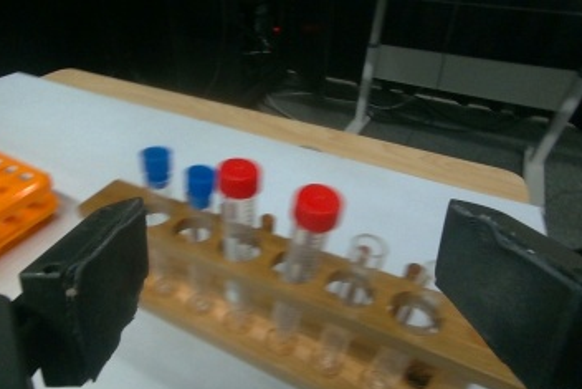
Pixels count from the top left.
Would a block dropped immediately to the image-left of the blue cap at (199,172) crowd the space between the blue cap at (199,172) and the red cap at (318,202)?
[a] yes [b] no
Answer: b
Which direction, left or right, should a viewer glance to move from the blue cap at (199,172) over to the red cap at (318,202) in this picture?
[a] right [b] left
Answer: a
